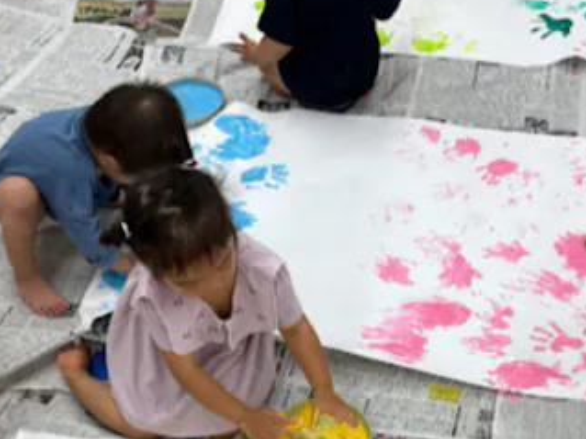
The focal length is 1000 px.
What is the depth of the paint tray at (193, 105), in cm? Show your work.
Endpoints: (175, 80), (199, 126)
Real size ≈ 10.1 cm
Size in the image = √((199 − 175)² + (126 − 80)²) = 52 px
Depth = focal length × real size ÷ size in the image = 1000 × 10.1 ÷ 52 = 194.2 cm
